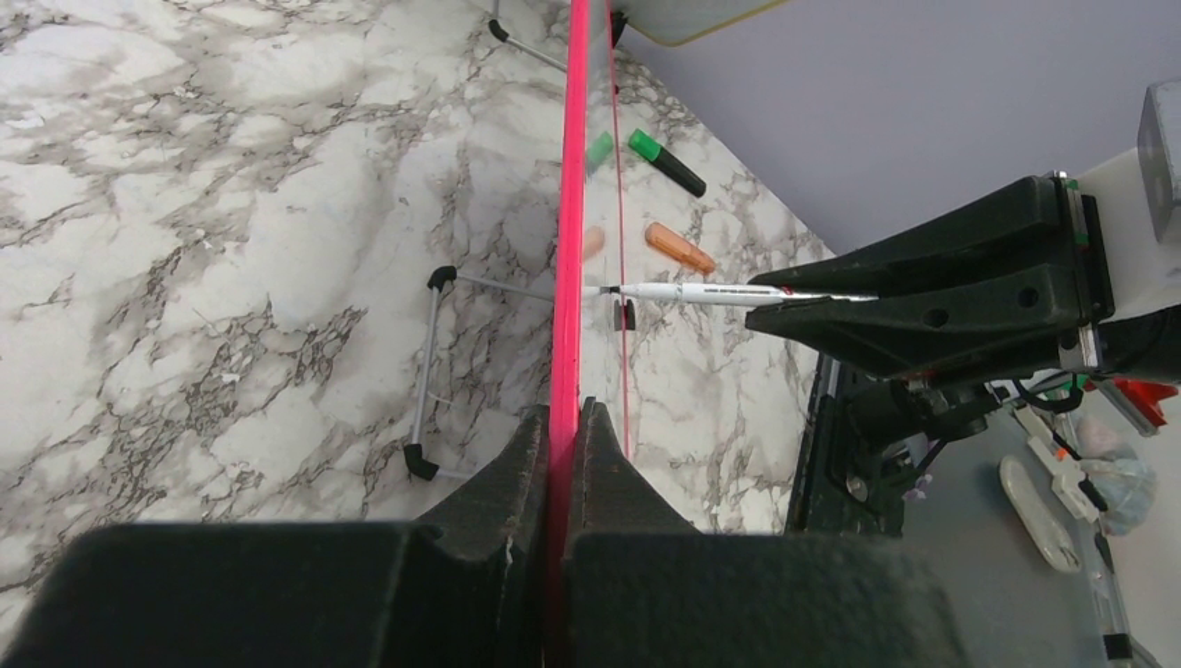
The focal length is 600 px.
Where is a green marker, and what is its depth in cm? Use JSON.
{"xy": [641, 142], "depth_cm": 65.7}
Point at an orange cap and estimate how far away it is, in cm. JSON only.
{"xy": [662, 237], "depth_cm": 59.5}
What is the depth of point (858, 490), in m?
0.593
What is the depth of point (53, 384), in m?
0.281
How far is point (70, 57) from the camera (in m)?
0.355
